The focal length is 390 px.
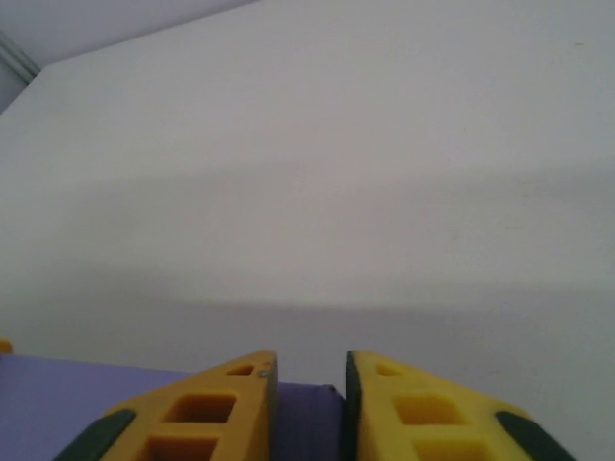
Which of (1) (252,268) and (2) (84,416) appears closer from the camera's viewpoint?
(2) (84,416)

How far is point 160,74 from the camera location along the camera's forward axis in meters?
0.519

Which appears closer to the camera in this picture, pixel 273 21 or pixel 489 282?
pixel 489 282

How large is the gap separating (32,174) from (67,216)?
14.9cm

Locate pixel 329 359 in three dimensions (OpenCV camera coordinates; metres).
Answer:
(0.012, 0.070, 0.210)

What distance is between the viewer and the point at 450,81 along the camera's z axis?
11.79 inches

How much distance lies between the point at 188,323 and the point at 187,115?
0.256m

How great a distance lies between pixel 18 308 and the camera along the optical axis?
1.116 feet

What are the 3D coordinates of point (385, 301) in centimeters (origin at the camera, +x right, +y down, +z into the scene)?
(4.4, 4.0, 21.7)

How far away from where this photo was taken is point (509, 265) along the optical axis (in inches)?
7.94

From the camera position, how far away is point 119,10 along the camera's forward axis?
1.955ft

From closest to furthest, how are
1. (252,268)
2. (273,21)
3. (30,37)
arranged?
(252,268), (273,21), (30,37)

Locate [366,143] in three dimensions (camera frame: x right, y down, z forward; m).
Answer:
(0.045, -0.067, 0.295)

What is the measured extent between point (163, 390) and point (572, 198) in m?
0.226

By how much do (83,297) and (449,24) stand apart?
1.294 feet

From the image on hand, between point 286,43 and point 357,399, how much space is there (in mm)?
435

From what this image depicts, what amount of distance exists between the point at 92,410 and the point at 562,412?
0.590ft

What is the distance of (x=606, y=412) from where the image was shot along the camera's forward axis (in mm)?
154

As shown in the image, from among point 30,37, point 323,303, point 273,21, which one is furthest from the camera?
point 30,37

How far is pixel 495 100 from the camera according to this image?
0.889 ft

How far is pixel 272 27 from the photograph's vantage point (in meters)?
0.473

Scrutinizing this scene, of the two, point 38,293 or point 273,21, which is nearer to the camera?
point 38,293

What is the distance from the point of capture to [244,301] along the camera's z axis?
0.253 m
